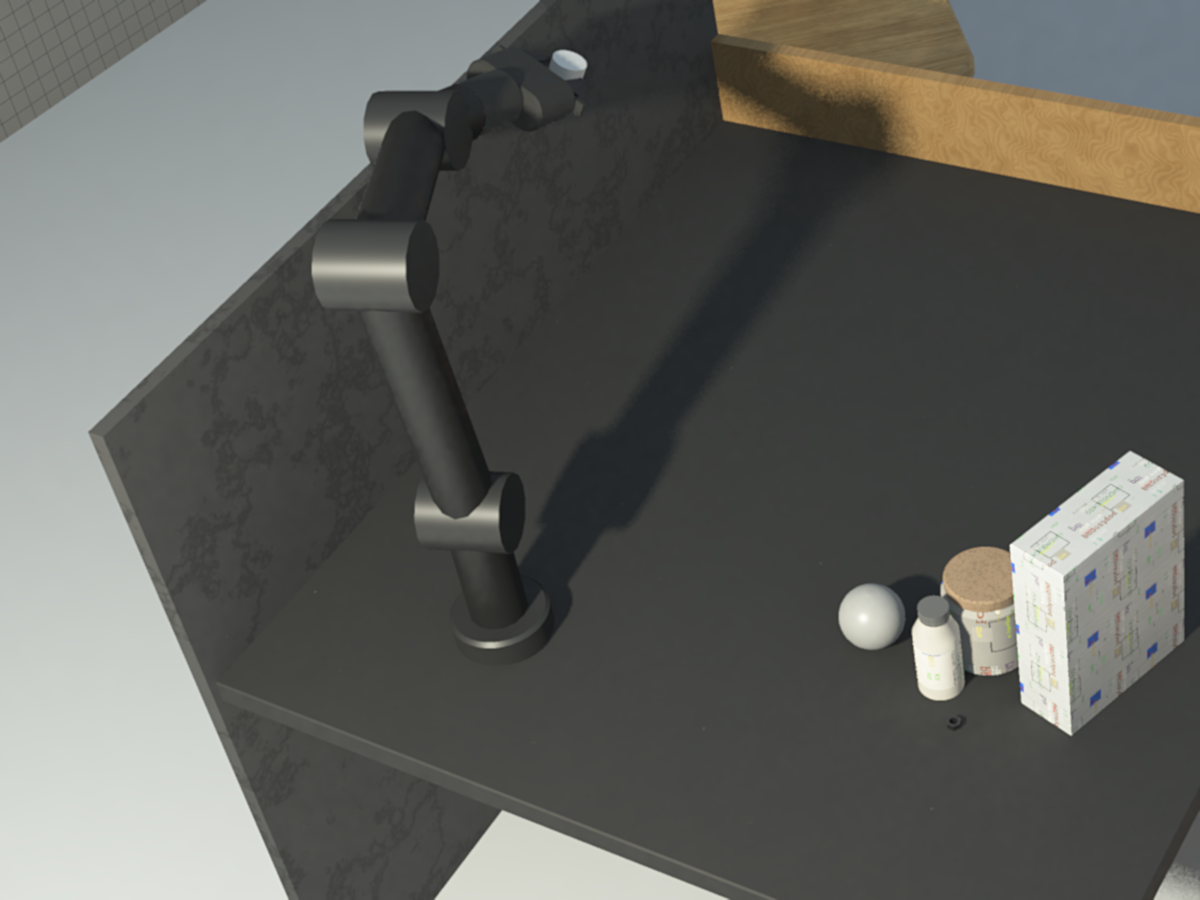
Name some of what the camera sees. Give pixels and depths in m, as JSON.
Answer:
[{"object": "cylinder", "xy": [568, 65], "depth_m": 2.508}, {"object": "box", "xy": [1099, 591], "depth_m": 2.076}]

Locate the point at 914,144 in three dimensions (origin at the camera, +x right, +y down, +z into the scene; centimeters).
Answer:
(40.6, -39.4, 290.4)

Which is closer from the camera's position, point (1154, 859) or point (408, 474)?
point (1154, 859)

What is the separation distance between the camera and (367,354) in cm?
250.5

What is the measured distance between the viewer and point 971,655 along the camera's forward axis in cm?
222.0

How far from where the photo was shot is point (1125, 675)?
218.0cm

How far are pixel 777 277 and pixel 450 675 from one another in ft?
2.352

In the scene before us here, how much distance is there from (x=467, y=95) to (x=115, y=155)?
7.320ft

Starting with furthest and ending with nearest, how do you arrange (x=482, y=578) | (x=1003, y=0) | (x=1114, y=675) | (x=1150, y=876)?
1. (x=1003, y=0)
2. (x=482, y=578)
3. (x=1114, y=675)
4. (x=1150, y=876)

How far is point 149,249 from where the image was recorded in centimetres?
416.3

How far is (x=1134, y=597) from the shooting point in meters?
2.124

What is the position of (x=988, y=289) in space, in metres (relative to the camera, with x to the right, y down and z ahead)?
(0.464, -0.192, 2.690)

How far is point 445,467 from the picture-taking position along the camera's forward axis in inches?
86.21

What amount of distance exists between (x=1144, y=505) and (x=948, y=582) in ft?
0.720

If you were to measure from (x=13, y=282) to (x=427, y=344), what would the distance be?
2.286 metres

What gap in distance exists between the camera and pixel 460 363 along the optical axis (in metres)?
2.665

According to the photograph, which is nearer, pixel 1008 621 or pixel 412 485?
pixel 1008 621

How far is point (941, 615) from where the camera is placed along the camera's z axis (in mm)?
2160
